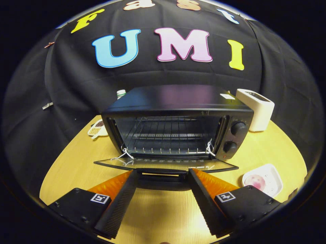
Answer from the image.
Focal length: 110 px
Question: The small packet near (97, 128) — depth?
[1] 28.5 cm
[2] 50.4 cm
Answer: 2

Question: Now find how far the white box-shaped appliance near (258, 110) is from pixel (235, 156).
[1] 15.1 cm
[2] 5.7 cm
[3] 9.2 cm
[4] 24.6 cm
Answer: 4

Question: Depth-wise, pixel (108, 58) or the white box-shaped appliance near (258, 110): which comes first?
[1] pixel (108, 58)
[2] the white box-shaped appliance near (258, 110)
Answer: 2

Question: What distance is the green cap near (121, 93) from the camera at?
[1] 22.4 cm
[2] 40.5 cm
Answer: 2

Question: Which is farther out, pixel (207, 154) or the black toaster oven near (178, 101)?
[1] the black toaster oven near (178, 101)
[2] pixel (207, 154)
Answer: 2

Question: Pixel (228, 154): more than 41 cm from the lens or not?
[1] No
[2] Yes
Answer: 1

